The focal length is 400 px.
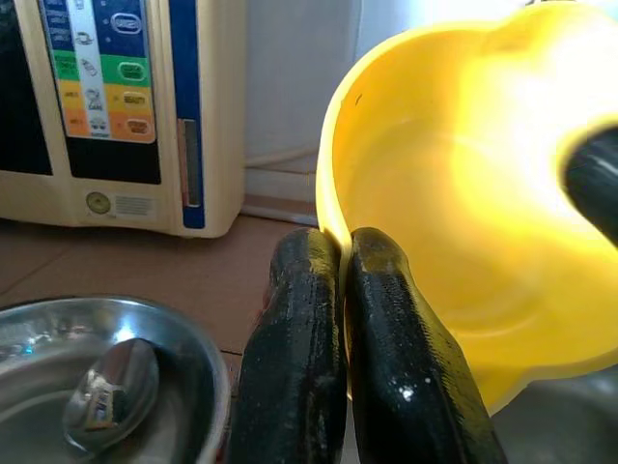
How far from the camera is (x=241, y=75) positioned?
0.352 metres

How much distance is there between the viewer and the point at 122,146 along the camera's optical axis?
295 millimetres

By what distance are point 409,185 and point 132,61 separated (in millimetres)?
221

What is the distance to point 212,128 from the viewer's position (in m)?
0.292

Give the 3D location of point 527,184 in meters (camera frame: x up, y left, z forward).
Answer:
(0.019, -0.092, 0.163)

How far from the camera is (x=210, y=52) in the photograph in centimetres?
26.9

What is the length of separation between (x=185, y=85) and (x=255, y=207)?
0.171m

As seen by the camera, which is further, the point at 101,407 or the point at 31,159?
the point at 31,159

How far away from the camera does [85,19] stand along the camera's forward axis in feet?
0.852

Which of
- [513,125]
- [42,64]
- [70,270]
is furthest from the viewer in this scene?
[70,270]

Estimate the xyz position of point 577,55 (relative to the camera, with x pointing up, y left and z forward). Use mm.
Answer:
(65, -100, 144)

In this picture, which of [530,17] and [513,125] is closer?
[530,17]

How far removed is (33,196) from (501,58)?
13.55 inches

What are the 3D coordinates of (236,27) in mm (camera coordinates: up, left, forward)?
(163, 60, 312)

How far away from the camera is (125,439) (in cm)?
18.3

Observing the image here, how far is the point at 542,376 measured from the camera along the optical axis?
10.6 cm

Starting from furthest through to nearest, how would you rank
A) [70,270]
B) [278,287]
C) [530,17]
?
[70,270]
[530,17]
[278,287]

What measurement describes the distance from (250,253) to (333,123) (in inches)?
10.21

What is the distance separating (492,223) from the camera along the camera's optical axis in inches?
6.39

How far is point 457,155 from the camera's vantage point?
168 millimetres

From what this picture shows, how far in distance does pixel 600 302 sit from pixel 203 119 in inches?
10.24

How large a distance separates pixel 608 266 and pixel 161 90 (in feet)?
0.915

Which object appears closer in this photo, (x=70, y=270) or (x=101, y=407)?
(x=101, y=407)
